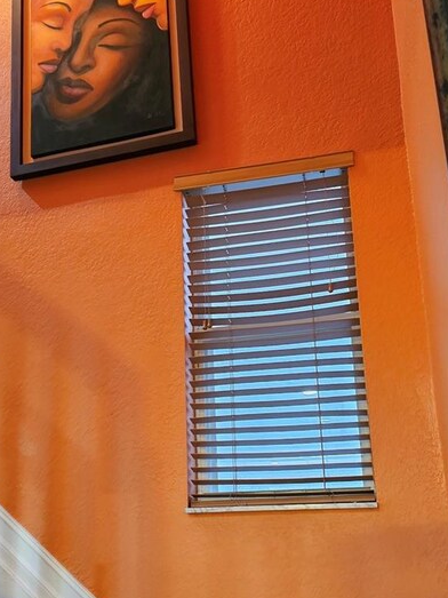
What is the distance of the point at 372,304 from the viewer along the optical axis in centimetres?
193

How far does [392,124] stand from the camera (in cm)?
208

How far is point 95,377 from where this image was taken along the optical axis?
2073mm

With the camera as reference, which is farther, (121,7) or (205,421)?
(121,7)

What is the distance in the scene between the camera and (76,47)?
95.6 inches

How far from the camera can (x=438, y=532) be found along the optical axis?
169cm

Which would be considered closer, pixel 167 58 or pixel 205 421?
pixel 205 421

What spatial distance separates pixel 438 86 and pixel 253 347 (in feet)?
3.63

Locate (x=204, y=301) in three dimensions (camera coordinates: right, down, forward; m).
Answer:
(-0.07, 0.01, 2.08)

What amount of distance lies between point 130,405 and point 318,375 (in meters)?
0.63

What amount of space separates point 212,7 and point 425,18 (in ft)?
4.82

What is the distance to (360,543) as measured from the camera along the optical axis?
1.72m

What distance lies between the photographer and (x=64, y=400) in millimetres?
2080

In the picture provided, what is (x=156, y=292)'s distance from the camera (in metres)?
2.11

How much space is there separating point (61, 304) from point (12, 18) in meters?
1.24

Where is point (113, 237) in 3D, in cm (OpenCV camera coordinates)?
(-40, -22, 222)

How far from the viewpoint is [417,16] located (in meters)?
1.44

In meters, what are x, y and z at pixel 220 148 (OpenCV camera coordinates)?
(-0.02, -0.53, 2.20)

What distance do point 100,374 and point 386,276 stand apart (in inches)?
39.7

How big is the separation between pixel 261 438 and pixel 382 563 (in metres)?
0.51

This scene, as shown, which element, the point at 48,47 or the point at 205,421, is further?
the point at 48,47
